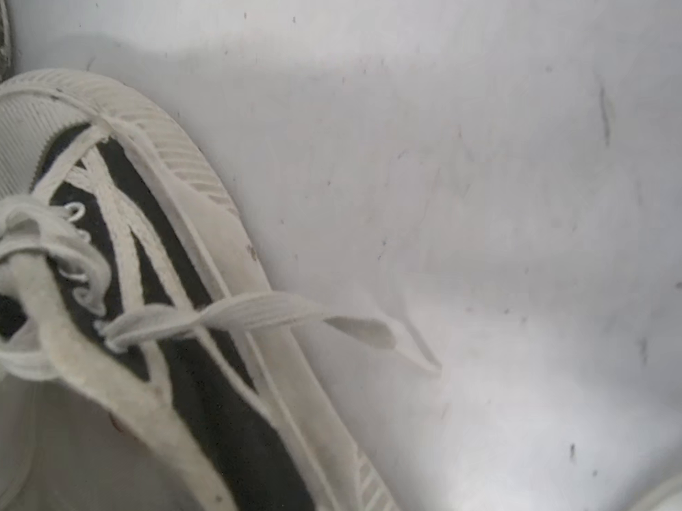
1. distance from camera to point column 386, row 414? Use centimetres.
15.1
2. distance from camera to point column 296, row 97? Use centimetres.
15.9
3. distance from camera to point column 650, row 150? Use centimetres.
12.6
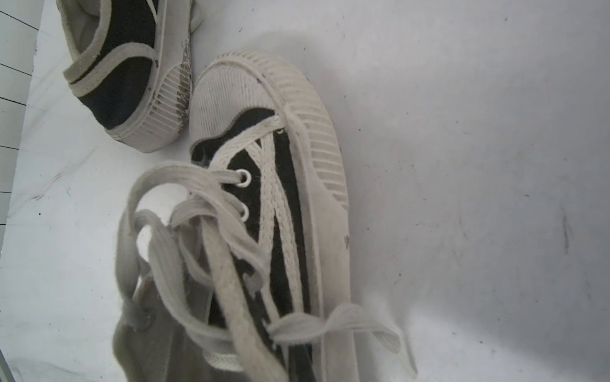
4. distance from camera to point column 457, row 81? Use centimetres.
13.8
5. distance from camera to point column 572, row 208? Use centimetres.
11.4
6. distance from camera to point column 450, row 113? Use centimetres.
13.8
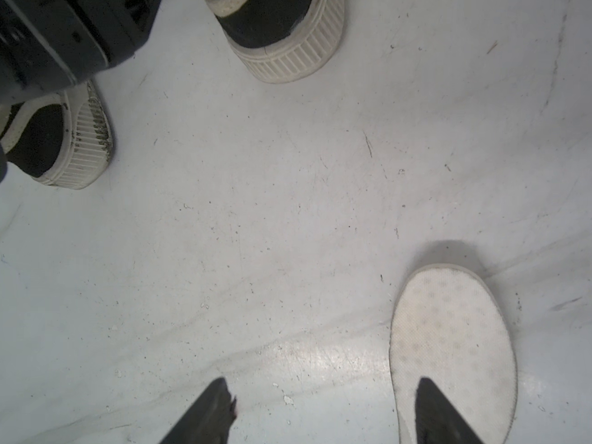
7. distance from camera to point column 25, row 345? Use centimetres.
40.5
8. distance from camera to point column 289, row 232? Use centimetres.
23.5
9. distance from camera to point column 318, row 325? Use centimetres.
23.1
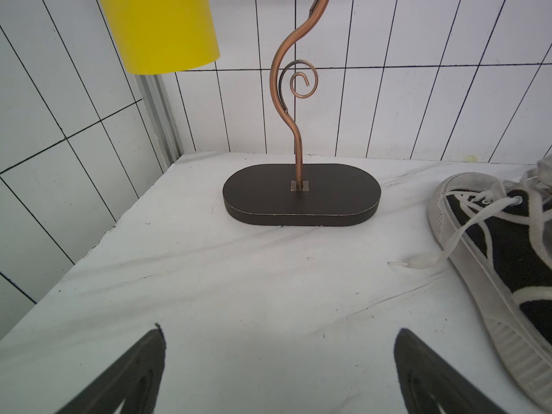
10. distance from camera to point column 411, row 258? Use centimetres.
24.4
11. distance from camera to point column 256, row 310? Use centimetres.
20.6
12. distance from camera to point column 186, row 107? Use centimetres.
43.9
